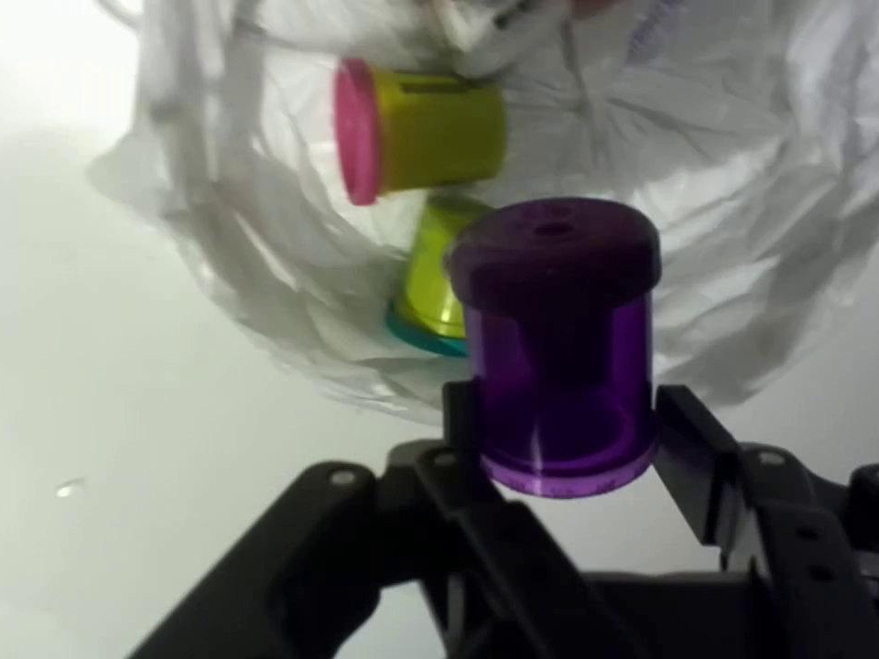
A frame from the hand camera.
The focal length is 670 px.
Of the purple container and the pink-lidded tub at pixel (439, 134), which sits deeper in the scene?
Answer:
the pink-lidded tub
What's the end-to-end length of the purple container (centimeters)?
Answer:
7.2 centimetres
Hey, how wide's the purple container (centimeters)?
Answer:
4.1 centimetres
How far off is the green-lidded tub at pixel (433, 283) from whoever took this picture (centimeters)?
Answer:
25.4 centimetres
